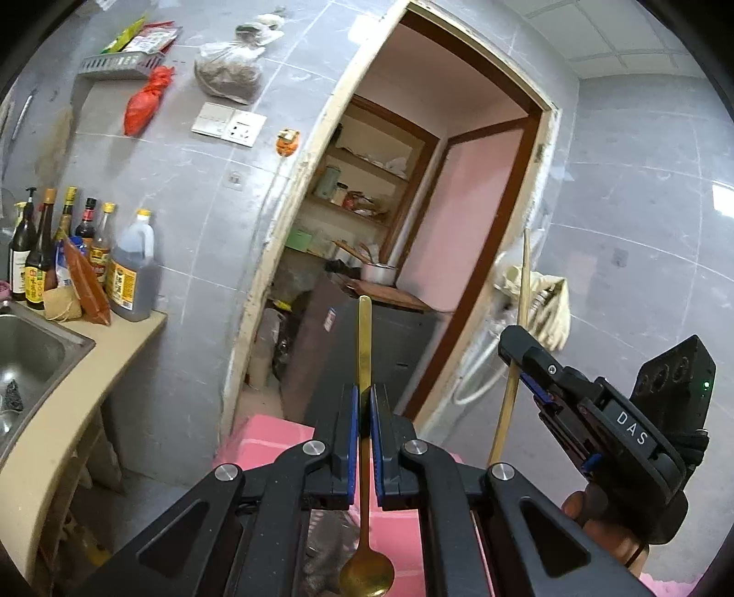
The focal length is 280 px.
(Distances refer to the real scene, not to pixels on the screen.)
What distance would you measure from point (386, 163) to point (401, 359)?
145.2 centimetres

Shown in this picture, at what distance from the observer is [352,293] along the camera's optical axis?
1.241 m

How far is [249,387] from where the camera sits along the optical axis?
170.4 cm

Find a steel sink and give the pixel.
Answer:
[28,354]

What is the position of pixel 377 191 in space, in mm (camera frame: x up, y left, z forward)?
(979, -109, 2005)

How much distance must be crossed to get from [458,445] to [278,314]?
1.288 m

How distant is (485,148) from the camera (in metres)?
1.340

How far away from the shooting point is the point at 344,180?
1.901 meters

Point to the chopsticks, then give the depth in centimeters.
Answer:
(509, 400), 14.8 centimeters

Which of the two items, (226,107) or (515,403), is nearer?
(226,107)

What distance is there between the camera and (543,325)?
73.0 cm

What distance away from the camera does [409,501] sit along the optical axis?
0.222 feet

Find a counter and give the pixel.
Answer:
(83, 395)

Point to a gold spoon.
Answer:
[365,349]

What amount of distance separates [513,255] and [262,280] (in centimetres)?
77.8

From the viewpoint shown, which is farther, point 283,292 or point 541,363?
point 283,292

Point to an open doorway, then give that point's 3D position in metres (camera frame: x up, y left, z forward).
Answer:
(413, 257), at (0.412, -0.336, 1.831)

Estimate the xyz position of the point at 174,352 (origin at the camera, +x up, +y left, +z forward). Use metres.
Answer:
(-0.088, 0.520, 0.653)

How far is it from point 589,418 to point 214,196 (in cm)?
73.6

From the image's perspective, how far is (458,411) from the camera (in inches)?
40.59

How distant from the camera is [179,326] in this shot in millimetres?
637

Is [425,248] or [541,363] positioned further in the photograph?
[425,248]
